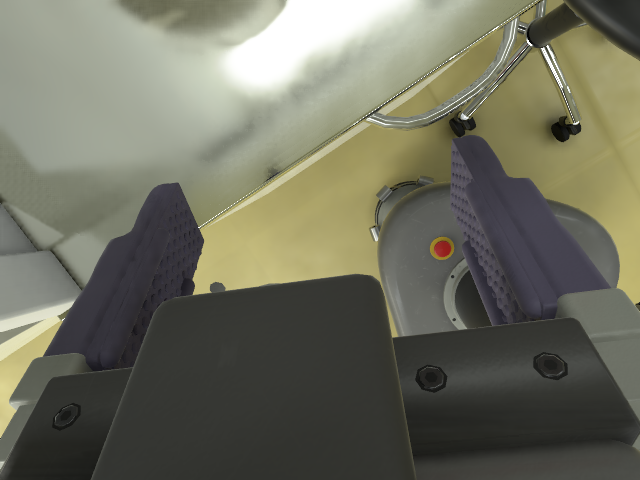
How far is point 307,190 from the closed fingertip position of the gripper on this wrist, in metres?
0.97

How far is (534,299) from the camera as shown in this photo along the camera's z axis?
3.47 inches

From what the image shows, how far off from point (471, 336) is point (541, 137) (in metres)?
1.14

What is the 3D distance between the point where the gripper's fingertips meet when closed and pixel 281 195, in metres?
0.98

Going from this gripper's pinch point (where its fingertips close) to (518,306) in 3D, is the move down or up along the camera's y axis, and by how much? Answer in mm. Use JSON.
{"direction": "down", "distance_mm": 32}

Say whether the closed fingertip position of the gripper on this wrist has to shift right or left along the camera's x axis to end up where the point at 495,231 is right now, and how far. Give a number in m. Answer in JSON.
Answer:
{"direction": "right", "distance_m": 0.044}

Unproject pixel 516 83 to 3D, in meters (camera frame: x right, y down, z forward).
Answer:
(0.469, -0.374, 1.031)

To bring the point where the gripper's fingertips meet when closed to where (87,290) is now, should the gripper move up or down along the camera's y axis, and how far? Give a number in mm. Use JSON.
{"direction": "down", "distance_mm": 30}

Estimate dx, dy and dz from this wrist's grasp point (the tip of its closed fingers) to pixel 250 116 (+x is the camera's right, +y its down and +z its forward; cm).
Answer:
(-3.9, -5.4, 9.1)

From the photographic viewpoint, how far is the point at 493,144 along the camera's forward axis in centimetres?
106.3

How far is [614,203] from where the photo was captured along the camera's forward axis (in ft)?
3.52

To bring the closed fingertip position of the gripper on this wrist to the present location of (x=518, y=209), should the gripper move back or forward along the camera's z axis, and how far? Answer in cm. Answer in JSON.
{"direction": "back", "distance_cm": 4.9}

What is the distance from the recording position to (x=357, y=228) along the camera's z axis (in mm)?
1129

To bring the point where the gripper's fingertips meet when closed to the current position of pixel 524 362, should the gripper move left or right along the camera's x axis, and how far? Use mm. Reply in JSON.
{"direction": "right", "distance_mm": 32}

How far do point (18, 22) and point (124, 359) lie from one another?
0.797 ft

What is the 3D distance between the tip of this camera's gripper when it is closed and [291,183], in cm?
97.0

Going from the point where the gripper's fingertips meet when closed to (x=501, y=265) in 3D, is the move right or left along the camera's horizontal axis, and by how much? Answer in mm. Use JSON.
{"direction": "right", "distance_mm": 43}

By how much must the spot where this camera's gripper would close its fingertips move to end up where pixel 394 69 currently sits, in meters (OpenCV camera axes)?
(0.042, -0.077, 0.081)

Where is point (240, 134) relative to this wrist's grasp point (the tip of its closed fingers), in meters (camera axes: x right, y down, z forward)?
(-0.045, -0.044, 0.094)

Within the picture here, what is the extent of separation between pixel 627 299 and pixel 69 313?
0.12 meters
